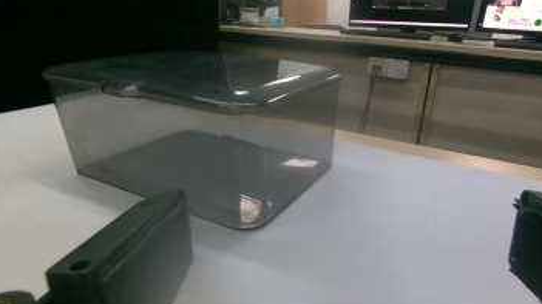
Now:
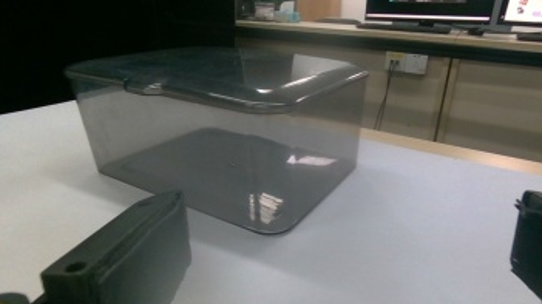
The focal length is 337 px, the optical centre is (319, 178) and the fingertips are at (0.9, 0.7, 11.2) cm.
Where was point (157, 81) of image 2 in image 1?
[133, 83]
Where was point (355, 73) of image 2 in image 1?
[329, 76]
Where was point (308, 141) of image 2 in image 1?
[280, 141]
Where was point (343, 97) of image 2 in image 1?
[318, 100]
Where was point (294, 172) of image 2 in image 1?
[267, 170]
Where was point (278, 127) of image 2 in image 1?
[251, 127]
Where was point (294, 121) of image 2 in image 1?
[266, 121]
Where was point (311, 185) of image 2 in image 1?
[285, 184]
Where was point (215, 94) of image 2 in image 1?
[190, 96]
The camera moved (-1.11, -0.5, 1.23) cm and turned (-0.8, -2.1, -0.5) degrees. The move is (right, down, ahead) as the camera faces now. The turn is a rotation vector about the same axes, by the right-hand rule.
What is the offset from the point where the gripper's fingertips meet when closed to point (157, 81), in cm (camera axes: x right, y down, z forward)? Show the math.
Match in image 1: (133, 83)
Lens distortion: small
Corrected for the turn = (133, 83) rotated by (0.8, 2.1, 0.5) degrees = (149, 78)
Parallax in x = 149 - 157 = -8 px, too small to triangulate
Estimated depth ≈ 24.0 cm
Right of the camera = (x - centre x) × depth / focal length = (157 - 319) × 24.0 / 337 = -11.5 cm
Down from the camera = (y - centre y) × depth / focal length = (81 - 178) × 24.0 / 337 = -6.9 cm
From the fingertips = (right, down, depth) - fingertips = (-11.5, -6.9, 24.0) - (0.9, 0.7, 11.2) = (-12.4, -7.6, 12.8) cm
Between the fingers? no
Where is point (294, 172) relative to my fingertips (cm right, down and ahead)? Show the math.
Match in image 1: (267, 170)
Lens distortion: small
Corrected for the turn = (267, 170) rotated by (0.8, 2.1, 0.5) degrees = (280, 165)
Parallax in x = 280 - 294 = -14 px
Pixels from centre = 280 - 319 = -39 px
Depth = (focal length × move right - pixels from centre × move ahead) / parallax = (337 × (-1.11) - (-39) × 1.23) / (-14) = (-374.07 - (-47.97)) / (-14) = -326.1 / (-14) = 23.3 cm
Right of the camera = (x - centre x) × depth / focal length = (294 - 319) × 23.3 / 337 = -1.7 cm
Down from the camera = (y - centre y) × depth / focal length = (172 - 178) × 23.3 / 337 = -0.4 cm
From the fingertips = (right, down, depth) - fingertips = (-1.7, -0.4, 23.3) - (0.9, 0.7, 11.2) = (-2.6, -1.1, 12.1) cm
Between the fingers? no
